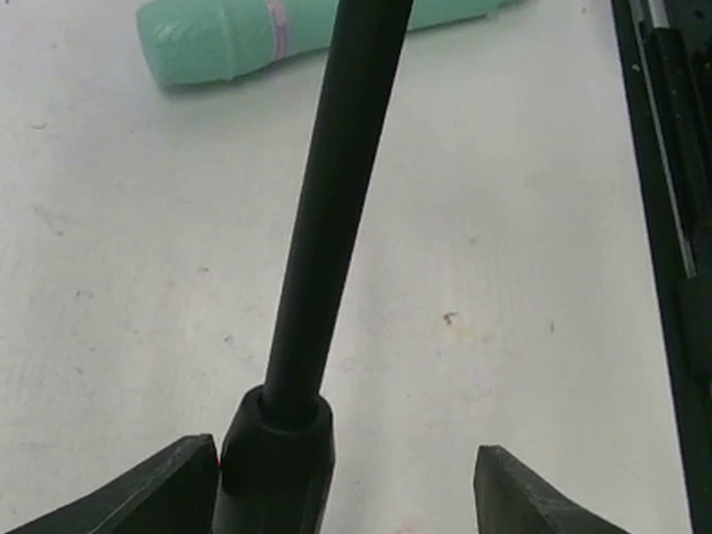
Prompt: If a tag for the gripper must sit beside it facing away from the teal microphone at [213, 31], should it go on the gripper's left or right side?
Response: Right.

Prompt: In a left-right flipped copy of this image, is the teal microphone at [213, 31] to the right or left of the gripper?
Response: Right.

